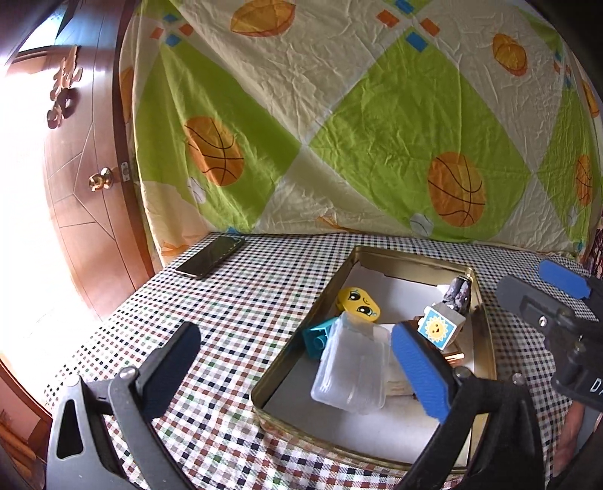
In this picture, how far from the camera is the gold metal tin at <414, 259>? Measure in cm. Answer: 31.3 cm
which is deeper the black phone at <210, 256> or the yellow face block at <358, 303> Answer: The black phone
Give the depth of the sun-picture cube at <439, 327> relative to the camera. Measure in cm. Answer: 18.8 cm
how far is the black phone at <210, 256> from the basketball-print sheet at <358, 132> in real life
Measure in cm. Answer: 37.1 cm
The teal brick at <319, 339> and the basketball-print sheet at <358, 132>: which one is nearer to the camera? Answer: The teal brick
